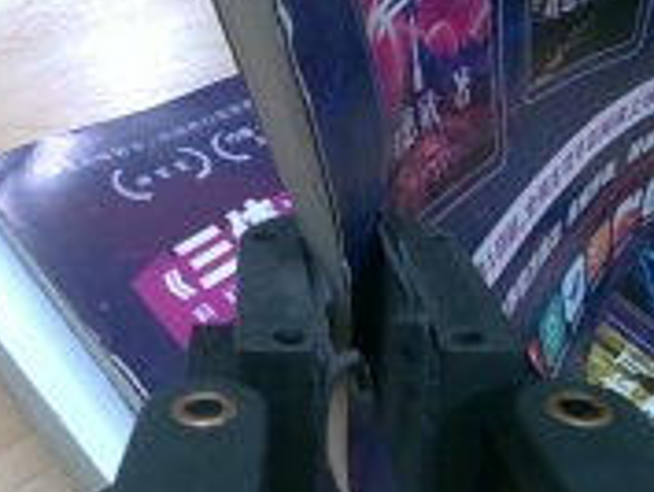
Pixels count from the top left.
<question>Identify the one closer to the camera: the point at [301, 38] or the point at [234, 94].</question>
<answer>the point at [301, 38]</answer>
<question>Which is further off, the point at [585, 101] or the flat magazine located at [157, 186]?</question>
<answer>the flat magazine located at [157, 186]</answer>
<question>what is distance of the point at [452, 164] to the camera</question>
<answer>4.8 inches</answer>
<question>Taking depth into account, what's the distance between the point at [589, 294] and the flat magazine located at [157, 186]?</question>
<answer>4.4 inches</answer>
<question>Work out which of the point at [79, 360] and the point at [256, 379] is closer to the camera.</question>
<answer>the point at [256, 379]</answer>
